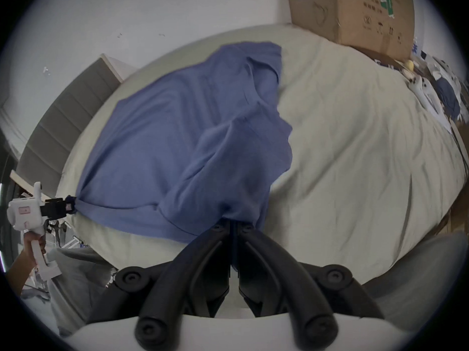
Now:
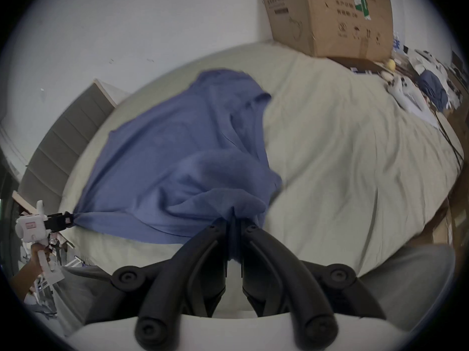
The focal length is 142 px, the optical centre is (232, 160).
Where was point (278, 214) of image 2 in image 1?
[328, 187]
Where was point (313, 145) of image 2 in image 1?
[353, 120]
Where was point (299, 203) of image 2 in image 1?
[348, 177]
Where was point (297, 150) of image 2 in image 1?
[339, 122]
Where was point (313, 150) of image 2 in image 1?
[354, 125]
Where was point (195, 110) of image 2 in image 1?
[219, 75]
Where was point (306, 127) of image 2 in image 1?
[344, 102]
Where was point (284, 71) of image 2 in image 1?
[311, 50]
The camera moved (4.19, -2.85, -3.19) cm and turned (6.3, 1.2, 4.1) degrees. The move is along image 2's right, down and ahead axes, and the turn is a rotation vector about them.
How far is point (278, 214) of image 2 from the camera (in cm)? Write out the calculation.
In image 1: (328, 187)
Lens distortion: too large to triangulate
Depth by eye: about 14.9 cm
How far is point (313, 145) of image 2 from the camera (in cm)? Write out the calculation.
In image 1: (353, 120)
Lens distortion: too large to triangulate
Depth by eye: about 18.5 cm
